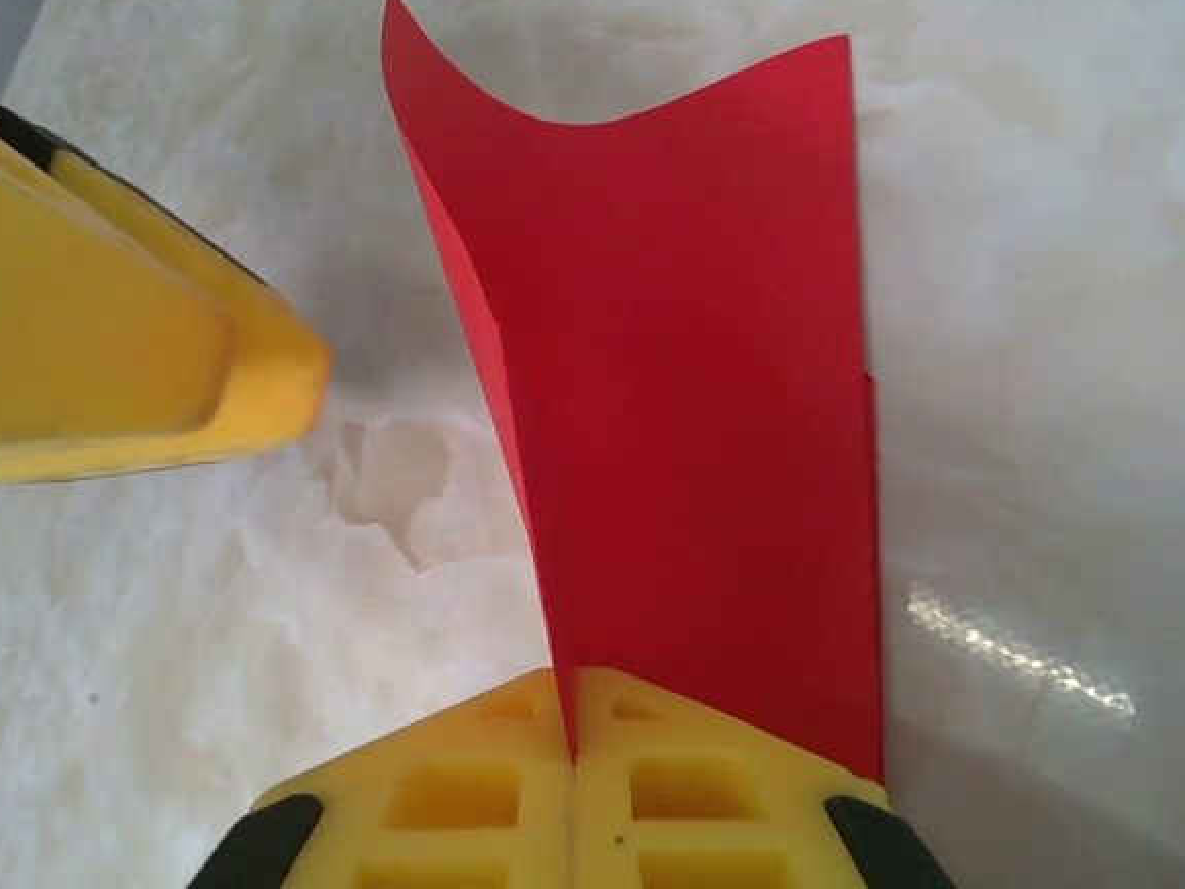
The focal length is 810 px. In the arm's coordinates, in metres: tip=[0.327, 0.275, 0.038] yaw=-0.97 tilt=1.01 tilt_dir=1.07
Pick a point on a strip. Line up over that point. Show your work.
Strip: at (677, 417)
Where the gripper would land: (691, 717)
Gap right in the picture ≈ 0.004 m
Gap up in the picture ≈ 0.042 m
Picture right, in the arm's axes = (cos(yaw), sin(yaw)) = (cos(-0.97), sin(-0.97)) = (0.565, -0.825)
Picture up, in the arm's axes = (-sin(yaw), cos(yaw)) = (0.825, 0.565)
Move = gap right * picture right + gap up * picture up = 0.004 * (0.565, -0.825) + 0.042 * (0.825, 0.565) = (0.037, 0.020) m
Goal = tip + move = (0.327, 0.275) + (0.037, 0.020) = (0.364, 0.295) m
Length of the move = sqrt(0.037^2 + 0.020^2) = 0.042 m
Lined up to begin with (within 0.02 m)? 0.042 >= 0.02, so no
